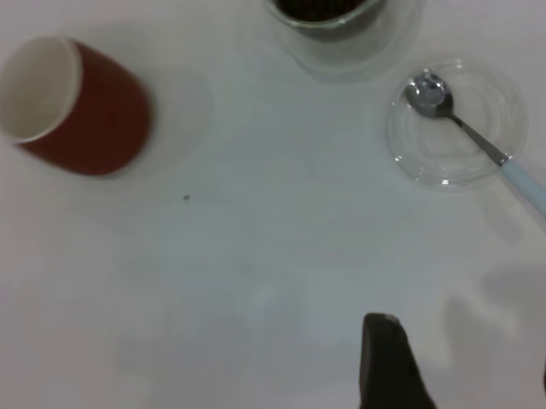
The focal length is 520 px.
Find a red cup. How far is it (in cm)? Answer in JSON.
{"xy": [74, 108], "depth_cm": 35.0}
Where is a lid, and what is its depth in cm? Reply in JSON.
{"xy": [432, 149], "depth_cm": 34.5}
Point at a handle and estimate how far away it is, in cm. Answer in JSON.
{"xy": [524, 182], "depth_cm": 32.3}
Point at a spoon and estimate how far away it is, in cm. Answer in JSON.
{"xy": [429, 95], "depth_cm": 35.1}
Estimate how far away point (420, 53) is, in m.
0.360
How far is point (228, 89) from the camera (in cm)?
40.4
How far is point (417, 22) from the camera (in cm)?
36.5
